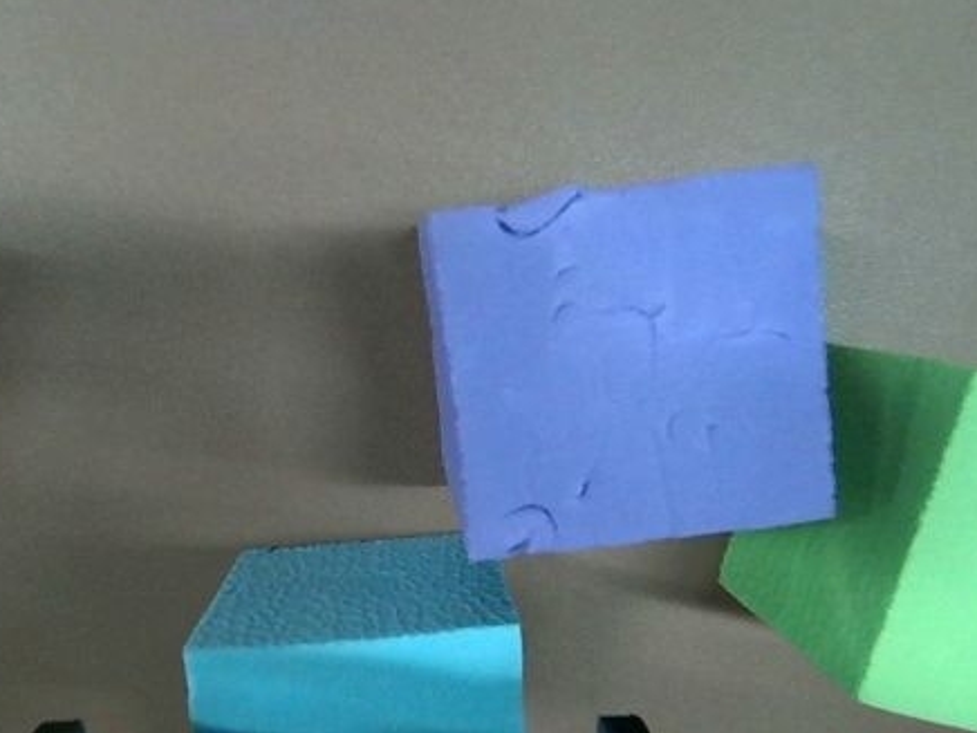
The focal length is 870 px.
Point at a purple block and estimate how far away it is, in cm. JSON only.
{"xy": [628, 335], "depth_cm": 14.0}
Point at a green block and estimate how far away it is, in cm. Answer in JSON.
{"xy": [951, 597], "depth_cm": 14.5}
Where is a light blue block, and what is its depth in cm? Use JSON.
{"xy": [355, 669], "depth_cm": 14.9}
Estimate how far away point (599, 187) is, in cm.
19.4
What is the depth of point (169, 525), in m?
0.206
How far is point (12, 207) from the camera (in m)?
0.195
